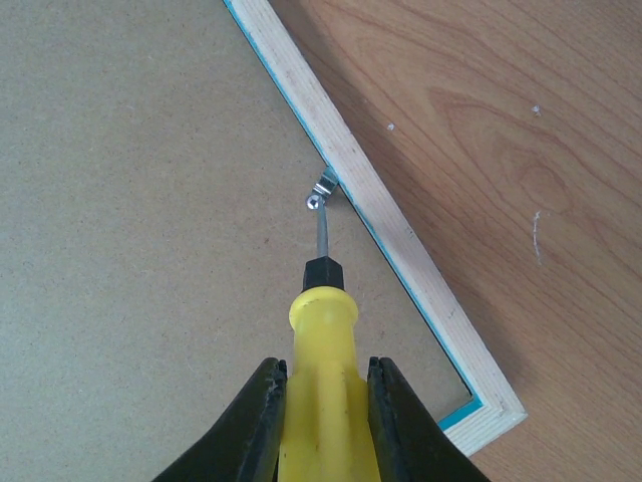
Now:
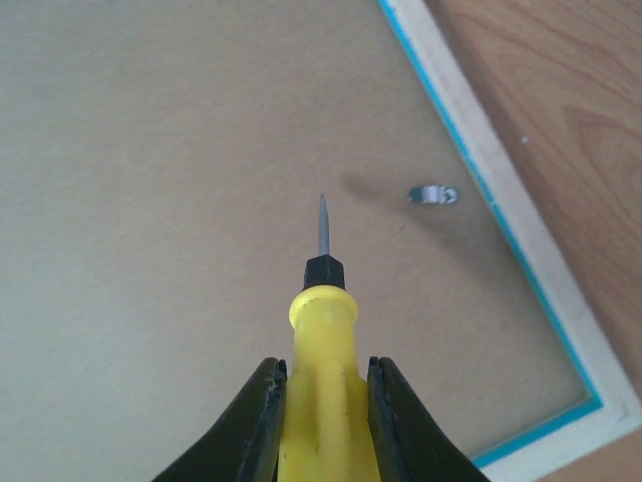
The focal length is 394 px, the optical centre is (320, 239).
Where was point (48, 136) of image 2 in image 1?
out of view
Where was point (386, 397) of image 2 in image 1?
on the gripper
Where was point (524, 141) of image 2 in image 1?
[390, 128]
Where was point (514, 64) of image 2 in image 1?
[373, 47]
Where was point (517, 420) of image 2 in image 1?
hidden
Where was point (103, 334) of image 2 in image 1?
out of view
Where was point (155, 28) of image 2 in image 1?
out of view
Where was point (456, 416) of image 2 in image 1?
hidden
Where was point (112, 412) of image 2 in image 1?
out of view
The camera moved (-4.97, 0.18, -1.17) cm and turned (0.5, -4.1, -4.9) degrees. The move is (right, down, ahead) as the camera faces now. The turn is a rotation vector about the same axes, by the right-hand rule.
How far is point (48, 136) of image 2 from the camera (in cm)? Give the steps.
Match in image 1: out of view, so can't triangulate
Depth ~ 19.9 cm
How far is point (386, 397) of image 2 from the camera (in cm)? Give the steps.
Match in image 1: it moves with the camera, so can't triangulate
Depth ~ 7.3 cm
